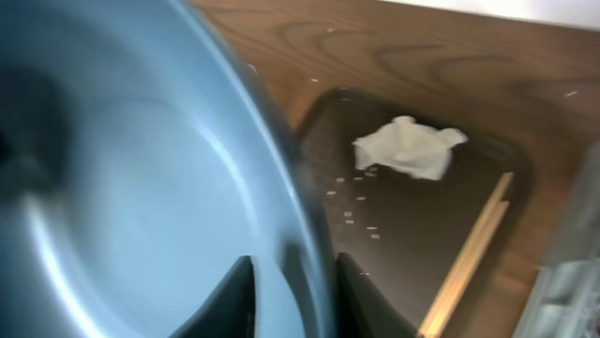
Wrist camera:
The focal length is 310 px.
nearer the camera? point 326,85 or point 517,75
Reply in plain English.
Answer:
Of point 326,85 and point 517,75, the camera is closer to point 517,75.
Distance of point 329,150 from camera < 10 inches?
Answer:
no
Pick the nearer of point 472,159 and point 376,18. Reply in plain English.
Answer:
In this photo, of point 472,159 and point 376,18, the one closer to the camera is point 472,159.
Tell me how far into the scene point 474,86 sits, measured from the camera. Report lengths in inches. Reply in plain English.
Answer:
The picture puts point 474,86 at a depth of 16.1 inches.
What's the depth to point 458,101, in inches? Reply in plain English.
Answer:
Measured from the camera, point 458,101 is 16.1 inches away.
